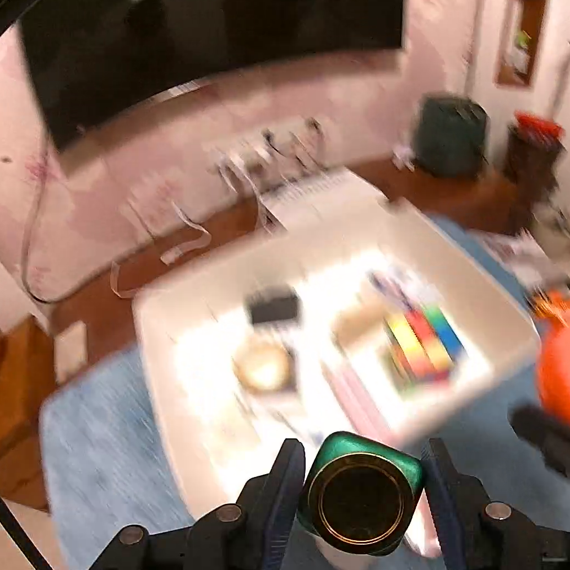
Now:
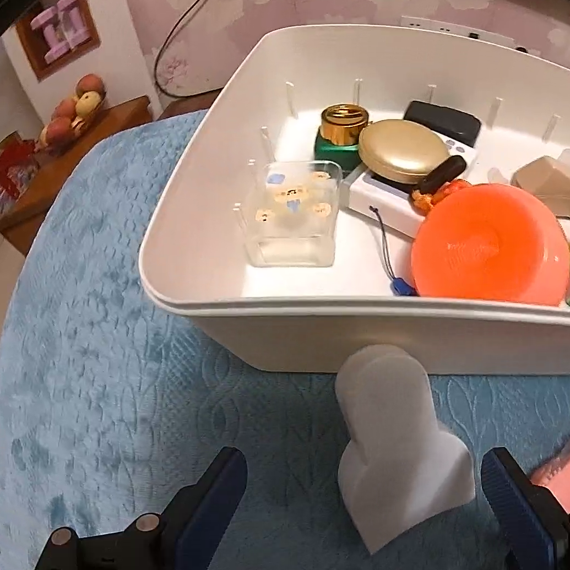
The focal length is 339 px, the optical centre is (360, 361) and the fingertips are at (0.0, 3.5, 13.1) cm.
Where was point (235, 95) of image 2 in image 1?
[155, 371]
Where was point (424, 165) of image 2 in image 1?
[278, 376]
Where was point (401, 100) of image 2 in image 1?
[237, 295]
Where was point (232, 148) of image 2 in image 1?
[183, 417]
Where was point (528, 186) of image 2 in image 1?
[341, 336]
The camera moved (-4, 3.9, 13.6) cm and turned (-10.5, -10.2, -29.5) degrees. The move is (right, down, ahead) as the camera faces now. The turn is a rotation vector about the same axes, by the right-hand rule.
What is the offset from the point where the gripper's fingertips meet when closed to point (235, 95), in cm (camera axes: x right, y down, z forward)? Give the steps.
In image 1: (155, 371)
Lens distortion: too large to triangulate
Depth ≈ 12.4 cm
Right of the camera ≈ -6.3 cm
Down from the camera ≈ -13.5 cm
From the fingertips = (right, down, depth) − fingertips = (-6.3, -13.5, 12.4) − (0.0, 3.5, 13.1) = (-6.3, -17.0, -0.7) cm
Between the fingers? no
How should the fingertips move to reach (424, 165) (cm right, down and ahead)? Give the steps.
In image 1: (278, 376)
Lens distortion: too large to triangulate
Depth ≈ 15.9 cm
Right of the camera ≈ 3.5 cm
Down from the camera ≈ -10.6 cm
From the fingertips = (right, down, depth) − fingertips = (3.5, -10.6, 15.9) − (0.0, 3.5, 13.1) = (3.5, -14.1, 2.8) cm
Between the fingers? no
